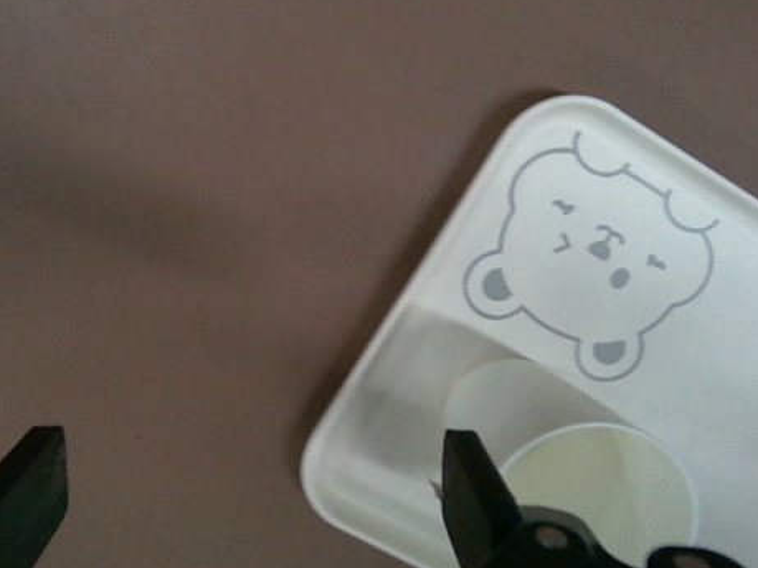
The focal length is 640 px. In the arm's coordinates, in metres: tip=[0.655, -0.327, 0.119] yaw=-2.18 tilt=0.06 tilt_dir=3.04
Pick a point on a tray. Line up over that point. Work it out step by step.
Tray: at (598, 256)
Where the gripper would land: (262, 320)
Gap right in the image ≈ 0.151 m
Gap up in the image ≈ 0.026 m
Image right, in the arm's axes = (cos(yaw), sin(yaw)) = (cos(-2.18), sin(-2.18)) = (-0.572, -0.820)
Image up, in the arm's axes = (-sin(yaw), cos(yaw)) = (0.820, -0.572)
Move = gap right × image right + gap up × image up = 0.151 × (-0.572, -0.820) + 0.026 × (0.820, -0.572) = (-0.065, -0.139) m
New position = tip + move = (0.655, -0.327) + (-0.065, -0.139) = (0.590, -0.466) m
Length of the move = √((-0.065)² + (-0.139)²) = 0.153 m
Lined up before the move (within 0.02 m)? 0.153 ≥ 0.02, so no
